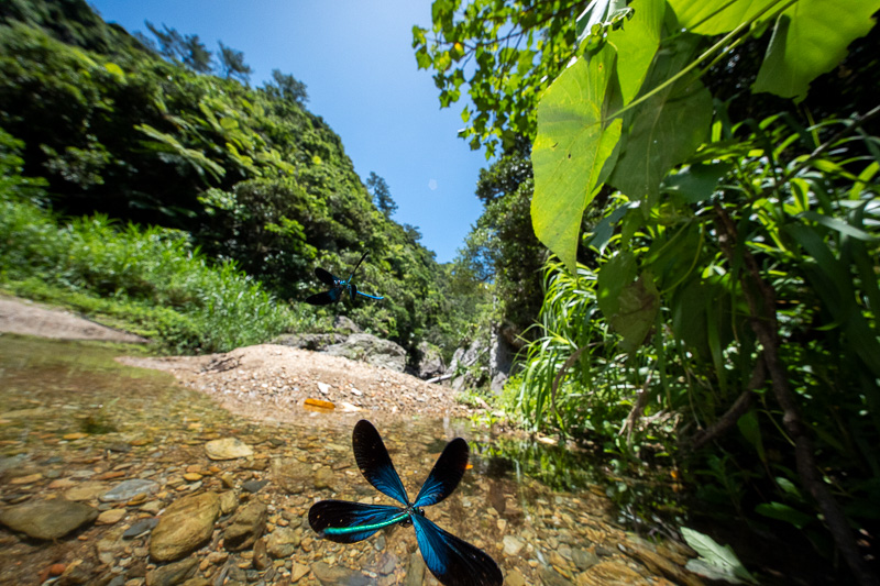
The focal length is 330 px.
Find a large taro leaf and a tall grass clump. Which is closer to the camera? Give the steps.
Large taro leaf: pixel (571, 151), depth ≈ 46.1 cm
Tall grass clump: pixel (580, 368), depth ≈ 131.0 cm
Depths: 46.1 < 131.0
Closer: large taro leaf
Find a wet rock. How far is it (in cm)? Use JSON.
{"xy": [371, 351], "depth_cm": 425.4}
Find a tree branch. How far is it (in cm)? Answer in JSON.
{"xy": [733, 410], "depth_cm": 82.0}
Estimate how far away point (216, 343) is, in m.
2.816
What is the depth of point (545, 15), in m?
1.140
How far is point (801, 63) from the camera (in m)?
0.509
